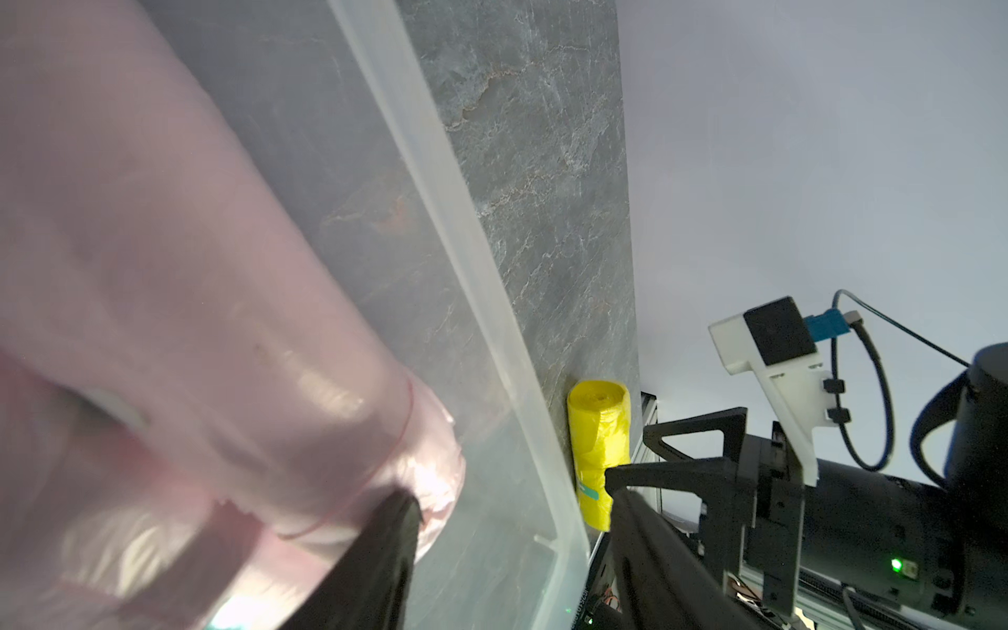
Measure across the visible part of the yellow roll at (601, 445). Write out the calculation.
Real size: about 13.1 cm
Edges: (597, 380), (607, 530)
Apparent size = sqrt((607 - 597)^2 + (530 - 380)^2) = 150 px
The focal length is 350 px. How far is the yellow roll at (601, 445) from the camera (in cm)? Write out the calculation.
Distance = focal length * real size / apparent size = 350 * 13.1 / 150 = 30.6 cm
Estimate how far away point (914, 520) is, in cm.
15.3
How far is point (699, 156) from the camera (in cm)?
36.4
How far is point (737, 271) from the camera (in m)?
0.405
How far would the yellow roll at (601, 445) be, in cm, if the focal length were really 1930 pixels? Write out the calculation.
Distance = focal length * real size / apparent size = 1930 * 13.1 / 150 = 168.6 cm
